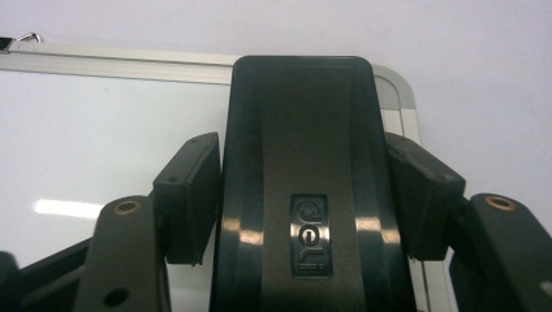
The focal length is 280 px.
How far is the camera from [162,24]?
0.166 m

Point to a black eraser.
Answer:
(305,195)

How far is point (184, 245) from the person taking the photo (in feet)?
0.233

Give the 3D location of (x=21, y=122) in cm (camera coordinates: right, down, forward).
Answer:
(-11.3, -1.5, 12.5)

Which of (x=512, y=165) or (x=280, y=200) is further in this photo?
(x=512, y=165)

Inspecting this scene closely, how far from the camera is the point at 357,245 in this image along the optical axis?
2.72 inches

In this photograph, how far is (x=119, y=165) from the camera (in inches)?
4.60

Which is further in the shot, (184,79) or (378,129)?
(184,79)

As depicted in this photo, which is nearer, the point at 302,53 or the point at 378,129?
the point at 378,129

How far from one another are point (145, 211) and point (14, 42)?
14.1 centimetres

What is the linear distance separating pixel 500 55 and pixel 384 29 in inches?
2.61

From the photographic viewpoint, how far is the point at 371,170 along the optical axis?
78 millimetres

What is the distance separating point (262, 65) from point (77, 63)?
0.335 ft

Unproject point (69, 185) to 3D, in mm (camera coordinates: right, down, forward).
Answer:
(-83, 12, 113)

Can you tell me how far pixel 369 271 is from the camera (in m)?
0.067

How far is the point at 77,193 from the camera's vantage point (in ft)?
0.366

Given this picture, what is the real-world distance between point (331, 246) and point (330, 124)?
0.114 ft

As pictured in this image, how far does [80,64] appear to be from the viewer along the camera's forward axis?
5.36 inches
